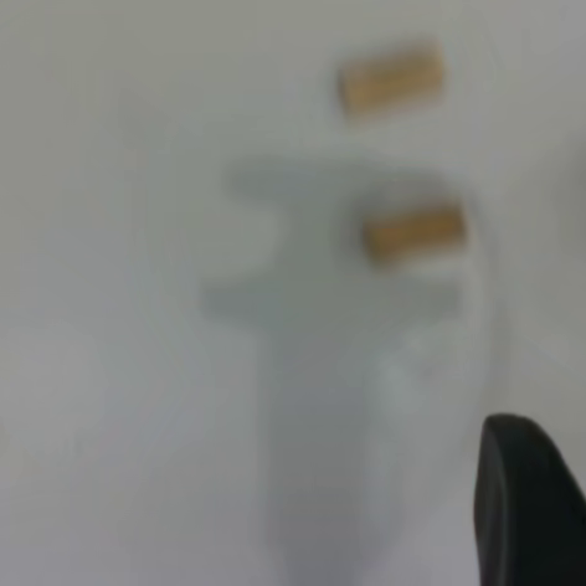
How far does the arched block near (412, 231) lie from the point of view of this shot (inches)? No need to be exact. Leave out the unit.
19
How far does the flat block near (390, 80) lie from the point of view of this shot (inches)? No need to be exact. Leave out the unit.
19
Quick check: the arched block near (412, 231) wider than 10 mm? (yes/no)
Yes.
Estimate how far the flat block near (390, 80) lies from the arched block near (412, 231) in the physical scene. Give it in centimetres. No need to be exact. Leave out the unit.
10
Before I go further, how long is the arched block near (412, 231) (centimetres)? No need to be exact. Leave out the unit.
6
